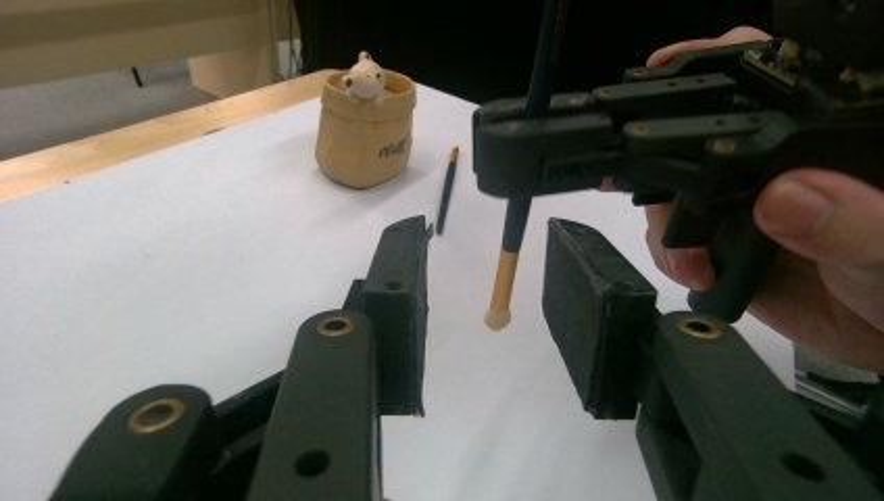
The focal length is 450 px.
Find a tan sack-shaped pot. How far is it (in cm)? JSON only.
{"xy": [363, 140], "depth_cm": 35.4}
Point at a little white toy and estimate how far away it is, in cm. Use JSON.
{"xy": [363, 80], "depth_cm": 32.1}
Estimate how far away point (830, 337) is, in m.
0.178
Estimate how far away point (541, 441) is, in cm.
22.5
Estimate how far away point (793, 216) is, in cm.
12.4
